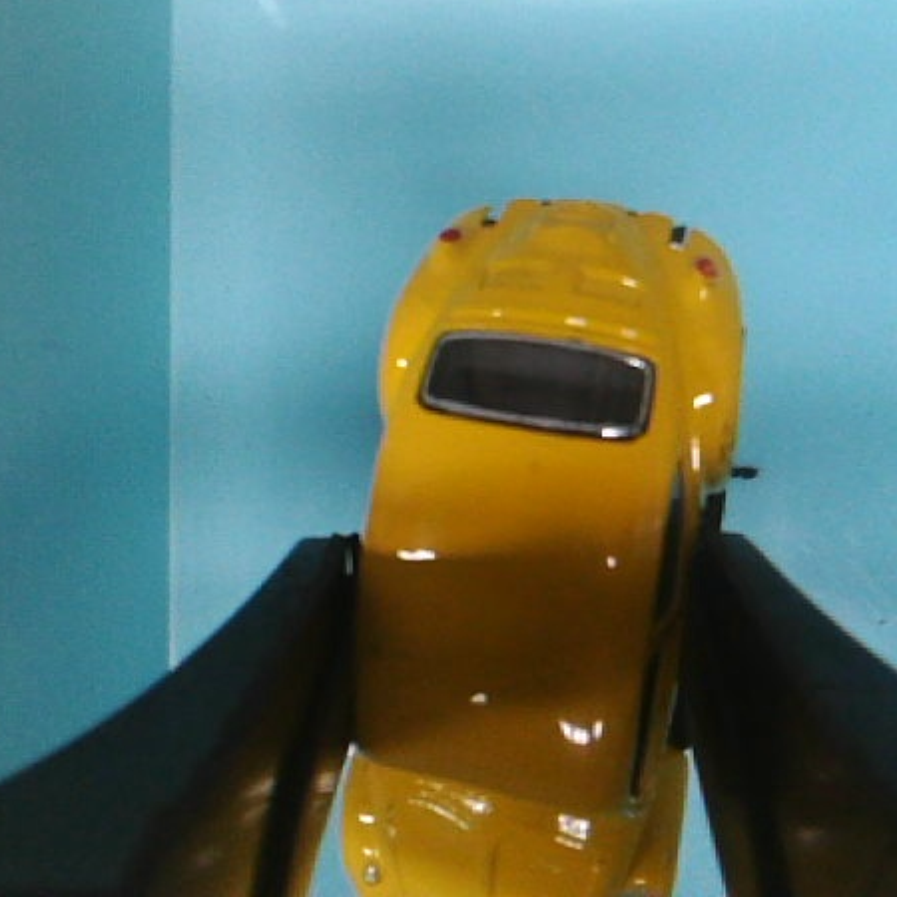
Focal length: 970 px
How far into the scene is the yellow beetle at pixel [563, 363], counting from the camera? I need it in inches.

About 4in

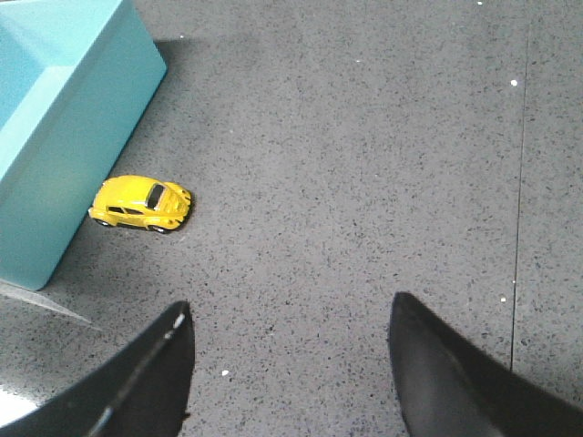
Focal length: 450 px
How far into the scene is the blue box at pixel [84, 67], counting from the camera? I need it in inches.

About 17in

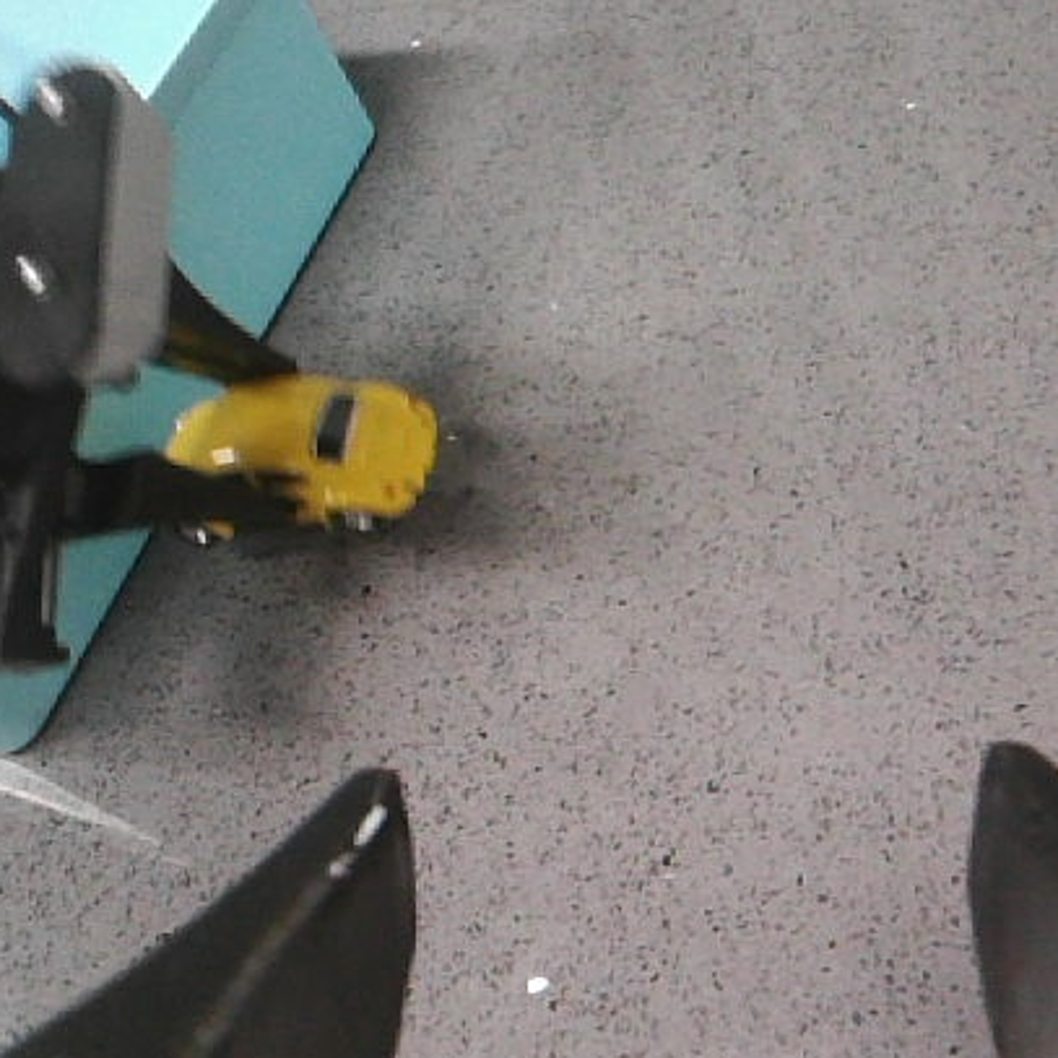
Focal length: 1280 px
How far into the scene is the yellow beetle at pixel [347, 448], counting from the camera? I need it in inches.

About 16in

